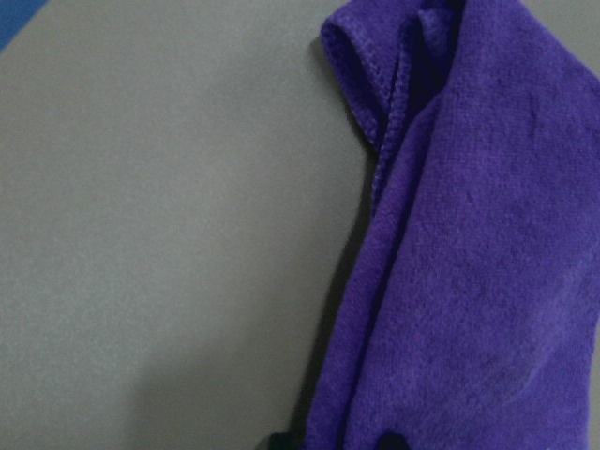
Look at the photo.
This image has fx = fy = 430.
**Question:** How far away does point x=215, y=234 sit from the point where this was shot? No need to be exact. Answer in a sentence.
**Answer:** Relative to the camera, point x=215, y=234 sits at a depth of 15 centimeters.

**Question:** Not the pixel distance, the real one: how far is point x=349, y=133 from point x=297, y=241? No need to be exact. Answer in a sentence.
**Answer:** The distance of point x=349, y=133 from point x=297, y=241 is about 4 centimeters.

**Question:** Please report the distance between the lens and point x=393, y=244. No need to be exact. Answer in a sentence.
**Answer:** Point x=393, y=244 sits 14 centimeters from the camera.

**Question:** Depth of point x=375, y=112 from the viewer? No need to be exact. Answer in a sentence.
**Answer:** Relative to the camera, point x=375, y=112 sits at a depth of 16 centimeters.

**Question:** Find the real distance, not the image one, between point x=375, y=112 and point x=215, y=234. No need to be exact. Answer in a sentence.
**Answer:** Measured in 3D, the distance from point x=375, y=112 to point x=215, y=234 is 7 centimeters.

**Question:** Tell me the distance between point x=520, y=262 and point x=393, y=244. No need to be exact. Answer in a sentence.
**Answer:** The real-world distance between point x=520, y=262 and point x=393, y=244 is approximately 4 centimeters.

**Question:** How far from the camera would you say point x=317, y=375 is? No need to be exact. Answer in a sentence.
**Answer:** Measured from the camera, point x=317, y=375 is 16 centimeters away.

